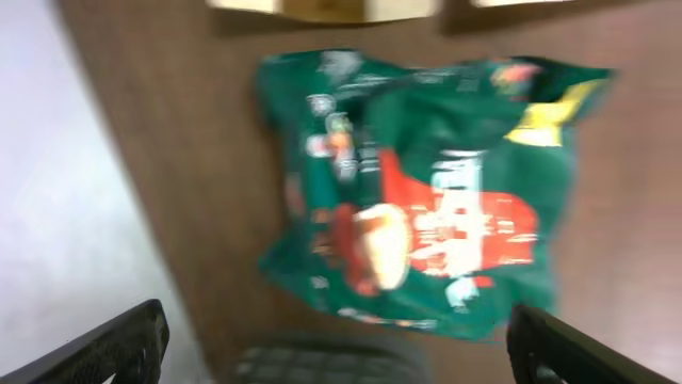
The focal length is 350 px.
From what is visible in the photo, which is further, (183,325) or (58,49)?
(183,325)

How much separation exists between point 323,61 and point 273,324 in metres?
0.32

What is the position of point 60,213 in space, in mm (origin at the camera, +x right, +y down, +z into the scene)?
(-267, 22, 329)

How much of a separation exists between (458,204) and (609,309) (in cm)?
17.6

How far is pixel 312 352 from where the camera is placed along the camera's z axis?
343 millimetres

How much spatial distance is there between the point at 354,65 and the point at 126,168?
0.970 feet

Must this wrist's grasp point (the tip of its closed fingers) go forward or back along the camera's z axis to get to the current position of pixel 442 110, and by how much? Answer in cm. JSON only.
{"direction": "forward", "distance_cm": 8.4}

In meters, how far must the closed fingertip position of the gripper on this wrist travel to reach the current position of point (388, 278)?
0.13

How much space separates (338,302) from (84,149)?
307 millimetres

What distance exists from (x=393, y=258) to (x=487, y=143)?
0.09 metres

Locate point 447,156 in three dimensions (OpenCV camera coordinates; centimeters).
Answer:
(6.3, -2.0, 19.9)

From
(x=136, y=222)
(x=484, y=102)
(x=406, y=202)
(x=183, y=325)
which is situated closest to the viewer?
(x=484, y=102)

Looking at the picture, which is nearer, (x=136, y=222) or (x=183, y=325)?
(x=136, y=222)

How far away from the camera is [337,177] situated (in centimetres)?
20.5

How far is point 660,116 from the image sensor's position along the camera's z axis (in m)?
0.22

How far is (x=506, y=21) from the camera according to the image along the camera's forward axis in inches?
8.83

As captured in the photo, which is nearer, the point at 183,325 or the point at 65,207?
the point at 65,207

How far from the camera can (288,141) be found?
0.24 meters

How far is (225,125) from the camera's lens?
32.2cm

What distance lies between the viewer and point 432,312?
23.4 centimetres

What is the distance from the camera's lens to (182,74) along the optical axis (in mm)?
316

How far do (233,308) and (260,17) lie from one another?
329 mm

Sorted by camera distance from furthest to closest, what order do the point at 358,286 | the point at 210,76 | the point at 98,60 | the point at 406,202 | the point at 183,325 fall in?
1. the point at 183,325
2. the point at 98,60
3. the point at 210,76
4. the point at 358,286
5. the point at 406,202

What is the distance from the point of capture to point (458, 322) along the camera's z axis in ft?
0.80

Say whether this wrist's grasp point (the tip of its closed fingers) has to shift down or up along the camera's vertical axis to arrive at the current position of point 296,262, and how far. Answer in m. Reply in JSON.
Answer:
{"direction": "down", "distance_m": 0.023}

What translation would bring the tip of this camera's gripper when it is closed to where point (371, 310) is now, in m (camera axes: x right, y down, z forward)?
(0.024, 0.049, 0.147)

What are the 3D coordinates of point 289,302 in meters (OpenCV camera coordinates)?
(-0.055, 0.127, 0.392)
